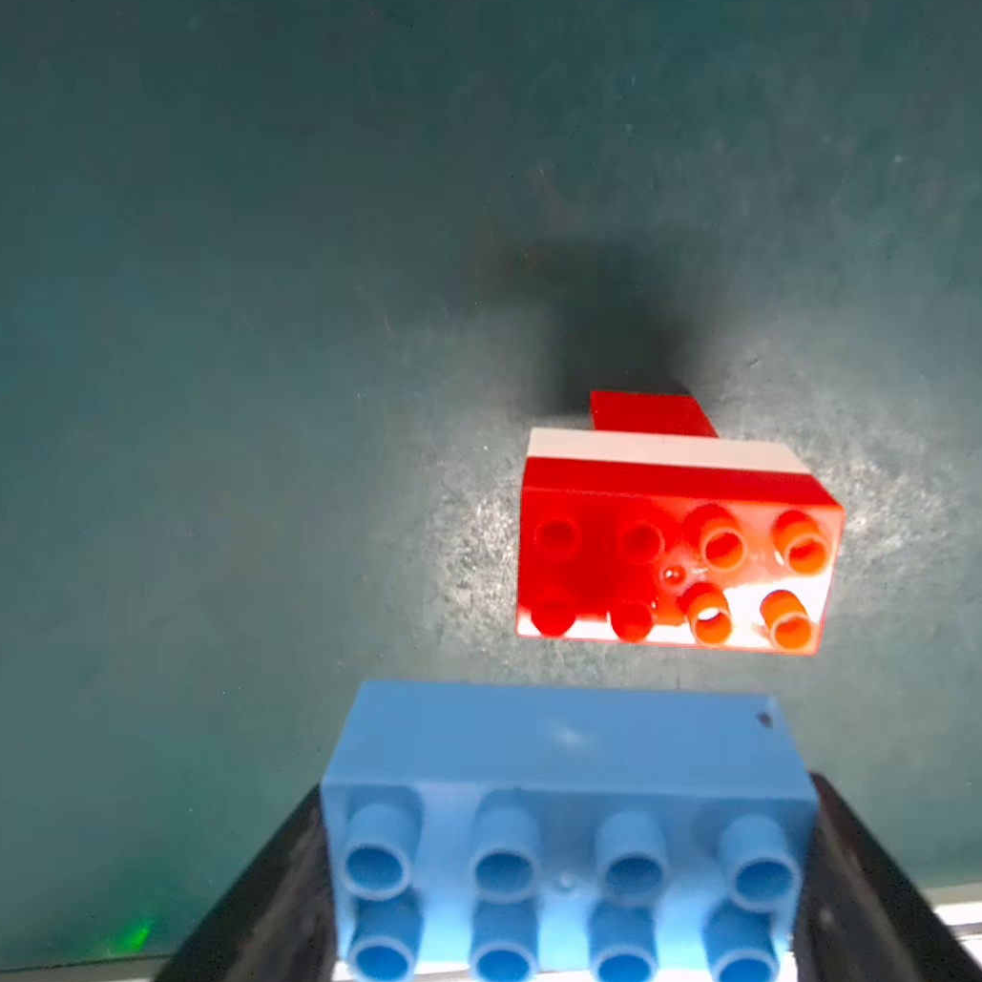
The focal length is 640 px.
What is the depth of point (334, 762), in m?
0.08
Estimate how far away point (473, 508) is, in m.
0.21
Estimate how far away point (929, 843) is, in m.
0.25
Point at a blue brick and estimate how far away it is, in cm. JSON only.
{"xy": [557, 830], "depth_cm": 7.8}
